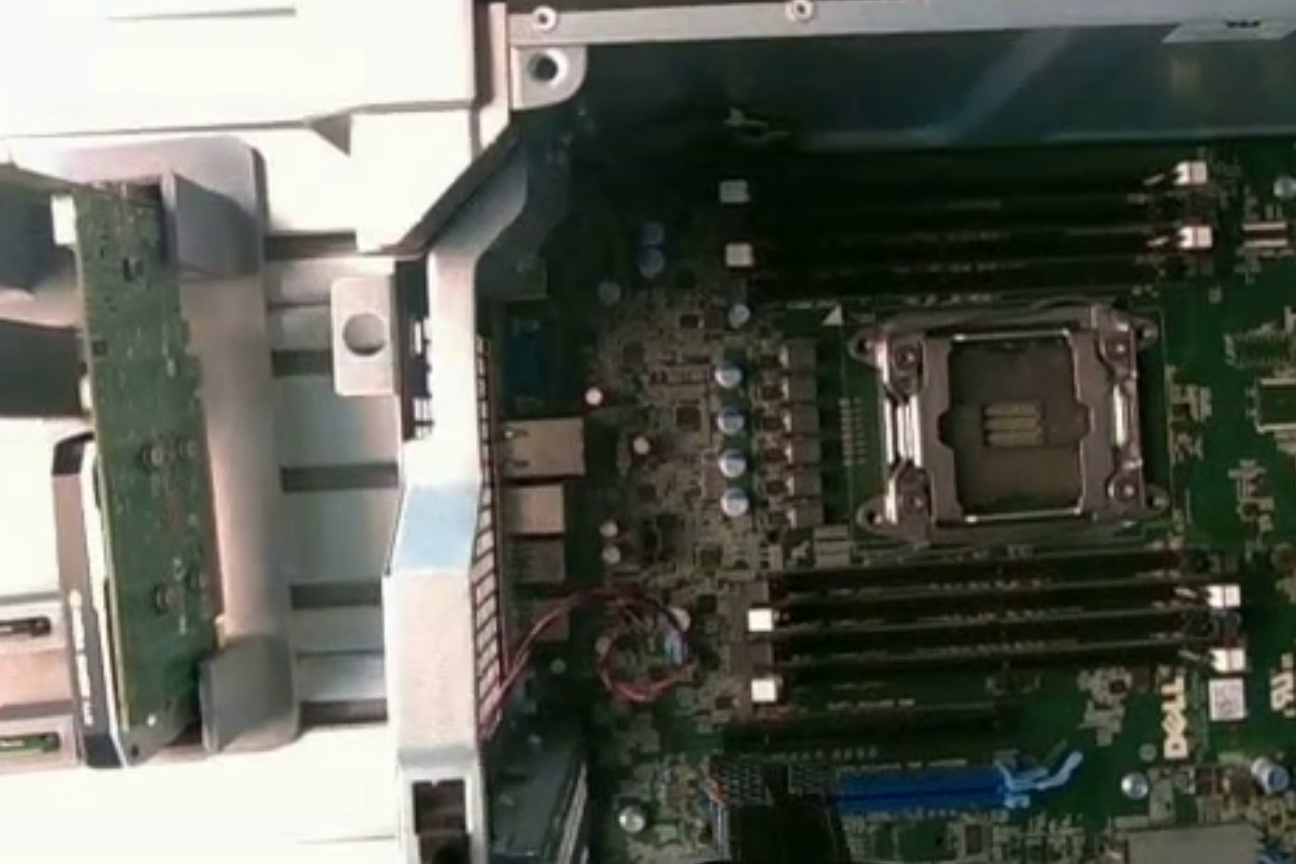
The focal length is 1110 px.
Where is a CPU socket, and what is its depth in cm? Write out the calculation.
Location: (1014, 424)
Endpoints: (884, 426), (1137, 418)
Size in pixels = √((1137 - 884)² + (426 - 418)²) = 253 px
Real size ≈ 8.3 cm
Depth = focal length × real size / size in pixels = 1110 × 8.3 / 253 = 36.4 cm
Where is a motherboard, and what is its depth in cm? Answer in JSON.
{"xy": [913, 461], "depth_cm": 35.6}
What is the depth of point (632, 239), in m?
0.36
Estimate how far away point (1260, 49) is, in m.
0.27
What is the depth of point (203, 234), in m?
0.35
